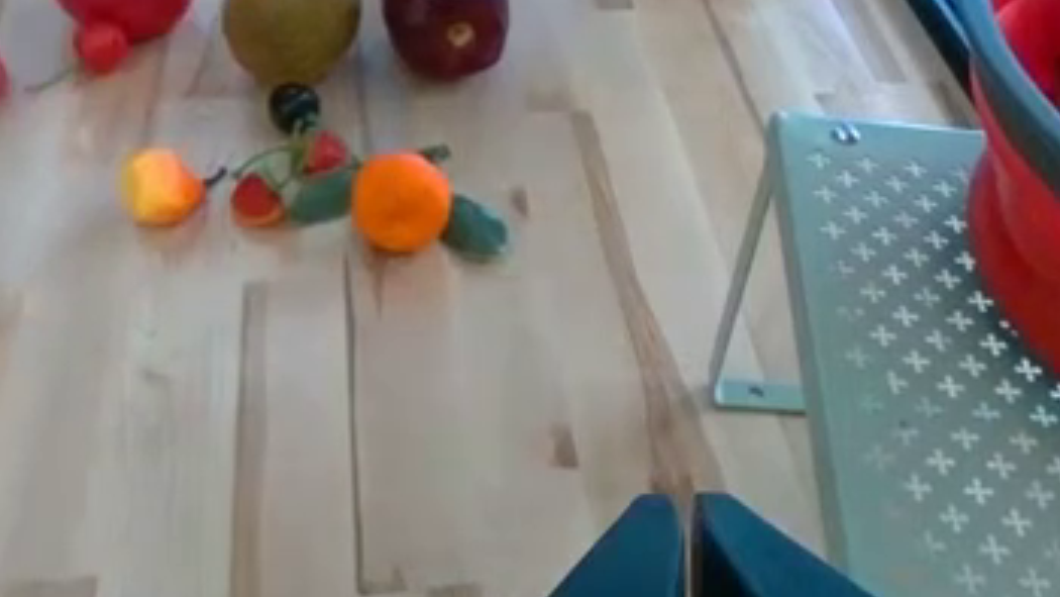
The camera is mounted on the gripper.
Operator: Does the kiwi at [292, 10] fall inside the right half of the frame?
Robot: no
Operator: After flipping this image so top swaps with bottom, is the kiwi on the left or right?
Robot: left
